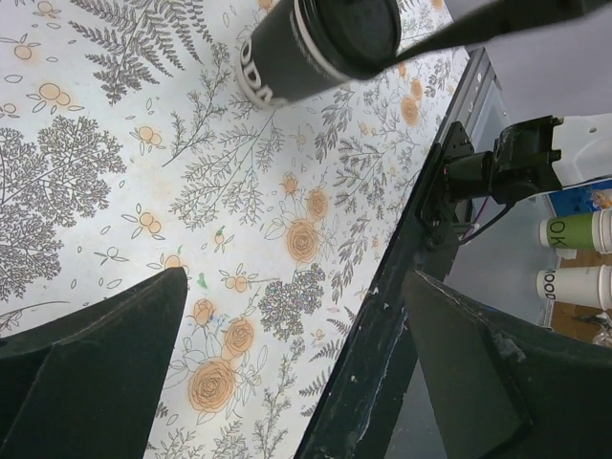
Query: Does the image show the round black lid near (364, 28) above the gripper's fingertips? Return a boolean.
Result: true
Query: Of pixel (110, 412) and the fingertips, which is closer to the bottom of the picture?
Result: pixel (110, 412)
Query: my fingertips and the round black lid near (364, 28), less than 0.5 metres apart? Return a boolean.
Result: true
